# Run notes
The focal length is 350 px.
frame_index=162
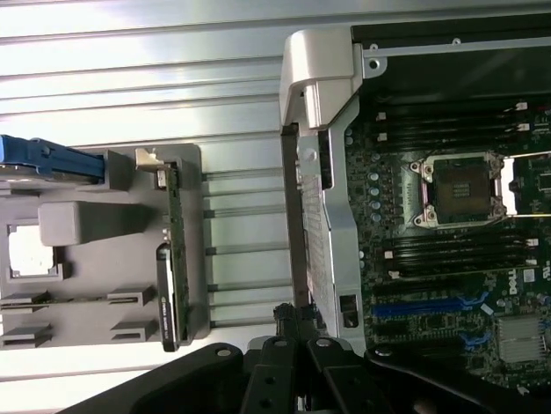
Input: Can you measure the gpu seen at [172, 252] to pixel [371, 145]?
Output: Roughly 21.7 cm.
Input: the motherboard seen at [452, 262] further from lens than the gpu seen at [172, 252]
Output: Yep.
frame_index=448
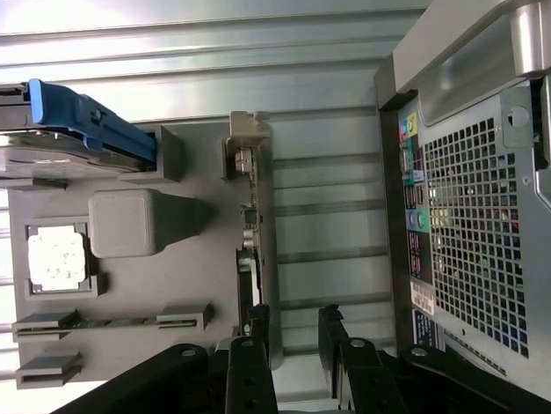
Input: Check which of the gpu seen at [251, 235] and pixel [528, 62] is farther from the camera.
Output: Farther: the gpu seen at [251, 235]
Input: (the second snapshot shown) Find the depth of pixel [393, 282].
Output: It's roughly 27.5 cm from the lens.
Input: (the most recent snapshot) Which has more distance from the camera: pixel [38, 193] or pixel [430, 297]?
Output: Pixel [38, 193] is further away.
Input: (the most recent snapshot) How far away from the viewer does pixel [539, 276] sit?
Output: Roughly 14.0 cm from the viewpoint.
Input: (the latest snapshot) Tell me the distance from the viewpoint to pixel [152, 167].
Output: 25.2 cm or so.
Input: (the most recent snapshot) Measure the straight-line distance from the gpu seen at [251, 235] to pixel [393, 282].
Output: Roughly 13.3 cm in a straight line.
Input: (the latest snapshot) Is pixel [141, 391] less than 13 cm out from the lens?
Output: Yep.
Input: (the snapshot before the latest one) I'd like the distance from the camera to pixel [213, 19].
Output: 37.1 cm.
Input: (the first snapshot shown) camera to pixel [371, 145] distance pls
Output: Approximately 35.0 cm.
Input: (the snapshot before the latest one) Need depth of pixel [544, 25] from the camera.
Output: Roughly 20.6 cm.
